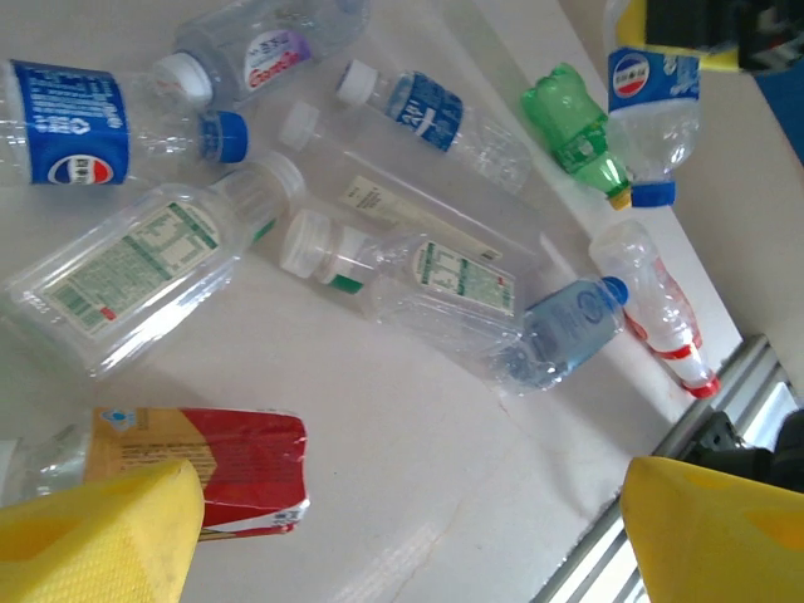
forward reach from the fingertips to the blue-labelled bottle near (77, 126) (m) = 0.17
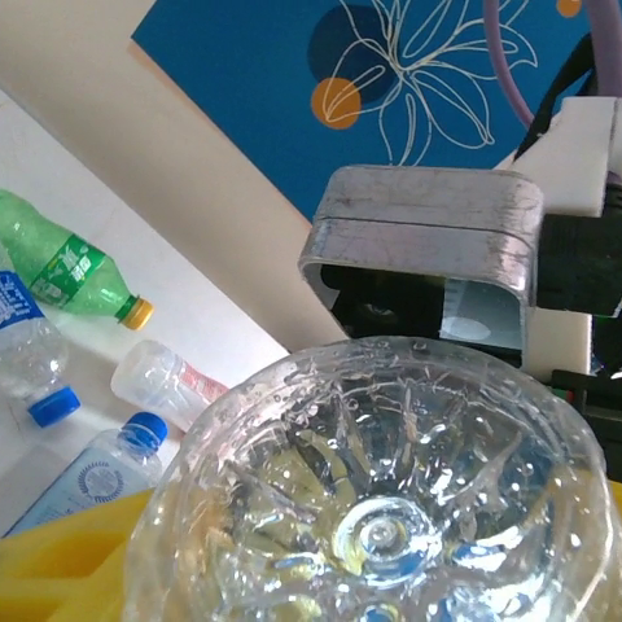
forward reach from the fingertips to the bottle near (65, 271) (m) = 0.33
